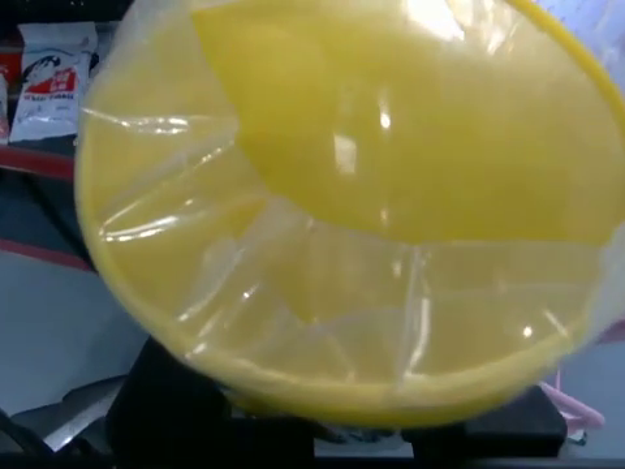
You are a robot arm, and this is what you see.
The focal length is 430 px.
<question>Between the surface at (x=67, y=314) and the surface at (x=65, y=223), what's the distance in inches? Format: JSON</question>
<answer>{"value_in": 10.3}</answer>
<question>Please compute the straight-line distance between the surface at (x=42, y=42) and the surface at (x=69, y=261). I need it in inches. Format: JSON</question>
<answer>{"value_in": 22.2}</answer>
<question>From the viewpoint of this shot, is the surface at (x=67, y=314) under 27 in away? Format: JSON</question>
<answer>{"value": false}</answer>
